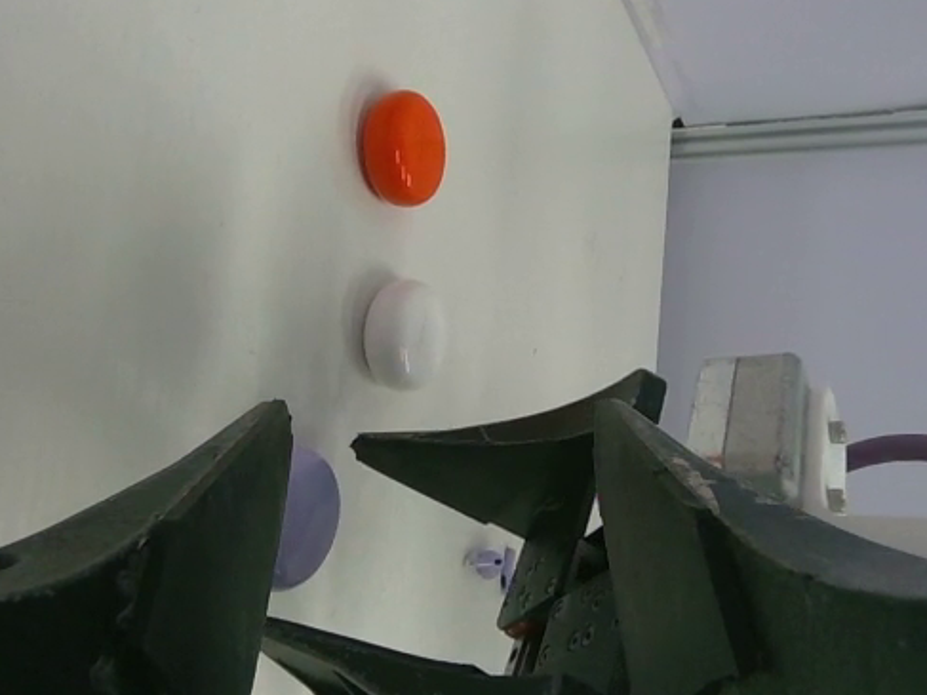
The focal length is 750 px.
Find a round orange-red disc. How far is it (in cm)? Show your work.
Pixel: (404, 151)
Edge pixels: (402, 92), (402, 204)
Apparent span = 204 − 92 = 112 px
Real span ≈ 4.6 cm
Distance from the camera = focal length × real span ÷ apparent span = 750 × 4.6 ÷ 112 = 30.8 cm
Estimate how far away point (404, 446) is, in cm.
27.8
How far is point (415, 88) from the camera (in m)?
0.350
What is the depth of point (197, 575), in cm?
9.3
